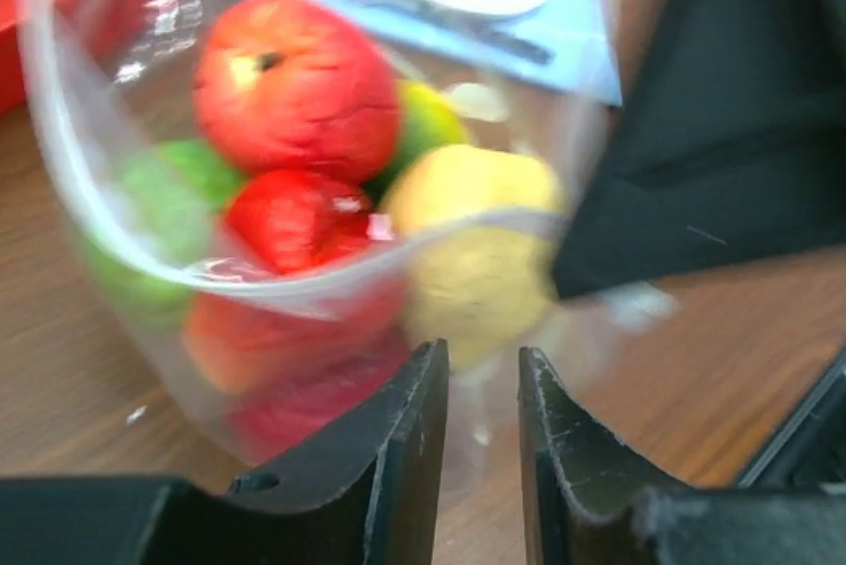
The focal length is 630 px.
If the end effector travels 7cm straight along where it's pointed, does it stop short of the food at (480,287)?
No

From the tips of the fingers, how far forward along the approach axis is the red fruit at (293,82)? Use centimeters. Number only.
8.8

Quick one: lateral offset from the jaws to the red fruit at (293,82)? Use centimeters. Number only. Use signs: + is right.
-6.0

